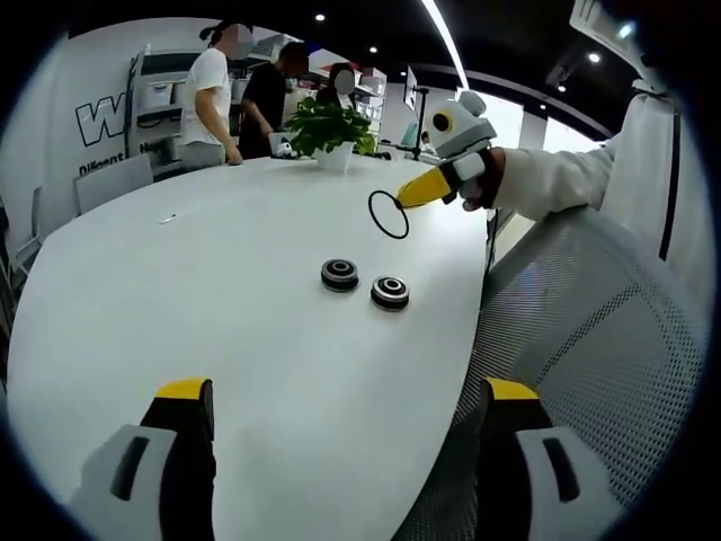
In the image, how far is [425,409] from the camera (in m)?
0.158

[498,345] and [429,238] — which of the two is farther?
[429,238]

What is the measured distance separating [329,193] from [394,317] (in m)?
0.452

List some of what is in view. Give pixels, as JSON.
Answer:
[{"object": "thin black rubber ring", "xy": [371, 210]}]

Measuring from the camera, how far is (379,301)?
9.78 inches

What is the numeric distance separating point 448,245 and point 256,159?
113.2 centimetres

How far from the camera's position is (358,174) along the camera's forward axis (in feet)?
2.908

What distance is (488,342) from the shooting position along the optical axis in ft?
0.781

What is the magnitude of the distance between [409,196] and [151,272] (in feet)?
1.124

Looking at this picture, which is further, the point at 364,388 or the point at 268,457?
the point at 364,388

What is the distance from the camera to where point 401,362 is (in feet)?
0.641

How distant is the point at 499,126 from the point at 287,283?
5.739 metres

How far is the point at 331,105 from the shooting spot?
2.399 feet

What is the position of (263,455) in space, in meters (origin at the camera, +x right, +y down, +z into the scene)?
(-0.060, 0.118, 0.113)

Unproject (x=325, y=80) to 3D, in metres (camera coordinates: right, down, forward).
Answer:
(-0.442, -2.854, 2.607)

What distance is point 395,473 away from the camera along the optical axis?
11.4 centimetres

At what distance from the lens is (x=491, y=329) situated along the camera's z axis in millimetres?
250

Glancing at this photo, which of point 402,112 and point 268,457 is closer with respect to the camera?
point 268,457
